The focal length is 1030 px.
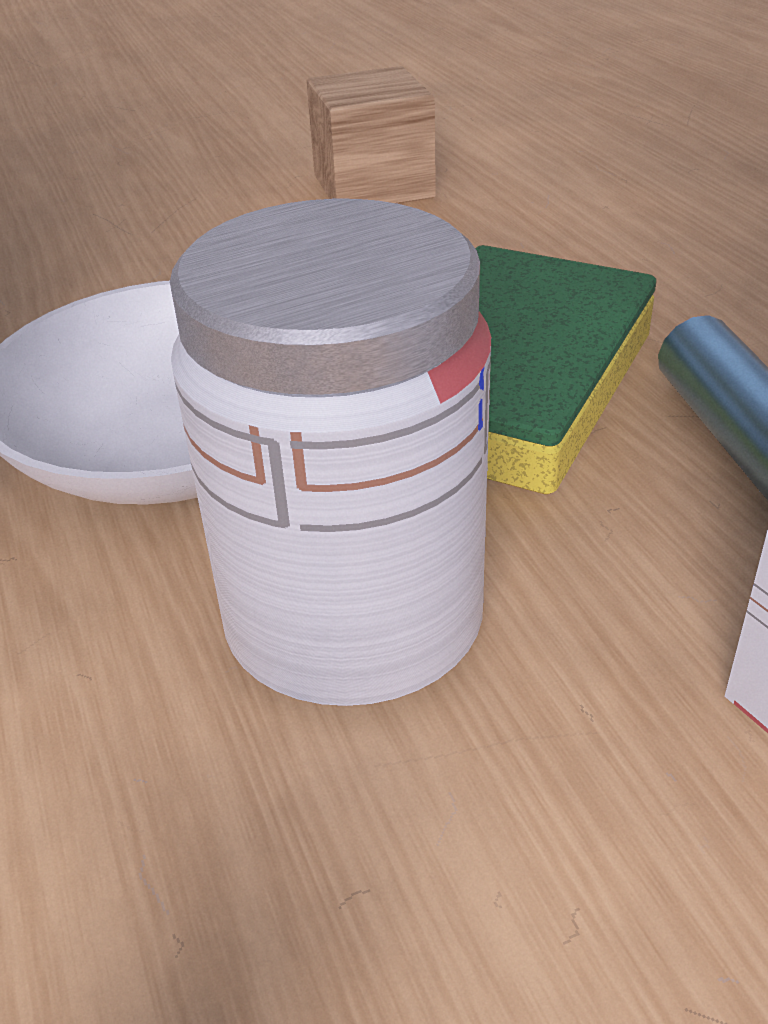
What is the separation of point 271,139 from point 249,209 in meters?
0.096

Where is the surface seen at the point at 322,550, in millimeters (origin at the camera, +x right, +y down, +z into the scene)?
(-13, 8, 221)

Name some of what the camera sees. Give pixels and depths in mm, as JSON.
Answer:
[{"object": "cube", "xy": [373, 135], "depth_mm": 477}]

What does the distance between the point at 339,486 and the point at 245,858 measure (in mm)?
87

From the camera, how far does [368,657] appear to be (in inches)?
9.56

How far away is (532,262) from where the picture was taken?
392 millimetres

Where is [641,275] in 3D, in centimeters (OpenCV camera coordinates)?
(9.5, -8.7, 38.0)

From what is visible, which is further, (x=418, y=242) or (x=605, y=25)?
(x=605, y=25)

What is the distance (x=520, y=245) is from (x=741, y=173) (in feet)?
0.453

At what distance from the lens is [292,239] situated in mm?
223

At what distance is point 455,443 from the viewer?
0.217 m

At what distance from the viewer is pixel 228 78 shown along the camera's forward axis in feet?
2.191

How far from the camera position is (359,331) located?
193 millimetres

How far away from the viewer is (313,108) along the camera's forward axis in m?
0.500

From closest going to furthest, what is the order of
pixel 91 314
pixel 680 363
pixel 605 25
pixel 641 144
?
pixel 680 363 < pixel 91 314 < pixel 641 144 < pixel 605 25

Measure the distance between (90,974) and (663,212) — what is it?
1.336ft

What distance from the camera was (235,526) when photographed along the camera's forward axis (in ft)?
0.745

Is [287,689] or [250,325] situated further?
[287,689]
